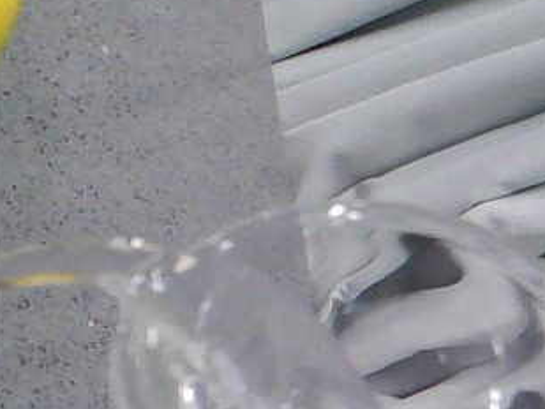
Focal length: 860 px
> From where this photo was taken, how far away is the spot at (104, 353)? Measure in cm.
40.9 cm
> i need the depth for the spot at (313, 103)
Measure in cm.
62.4 cm
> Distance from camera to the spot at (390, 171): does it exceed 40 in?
no
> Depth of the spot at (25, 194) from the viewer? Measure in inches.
15.3 in
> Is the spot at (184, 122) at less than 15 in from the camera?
no
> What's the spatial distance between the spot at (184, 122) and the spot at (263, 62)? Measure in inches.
5.3 in
